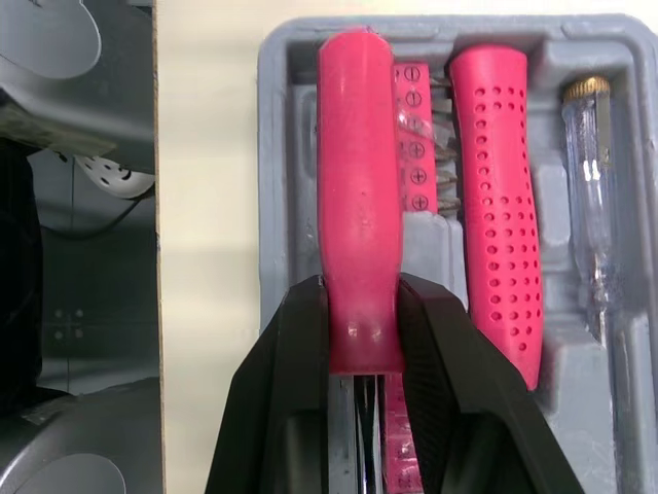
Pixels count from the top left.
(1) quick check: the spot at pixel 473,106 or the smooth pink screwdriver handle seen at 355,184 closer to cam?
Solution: The smooth pink screwdriver handle seen at 355,184.
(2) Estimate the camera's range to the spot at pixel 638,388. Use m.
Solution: 0.113 m.
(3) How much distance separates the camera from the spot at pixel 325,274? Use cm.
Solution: 9.3 cm.
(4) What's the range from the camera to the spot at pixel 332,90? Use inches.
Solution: 3.8 in.
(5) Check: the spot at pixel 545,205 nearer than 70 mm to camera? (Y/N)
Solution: N.
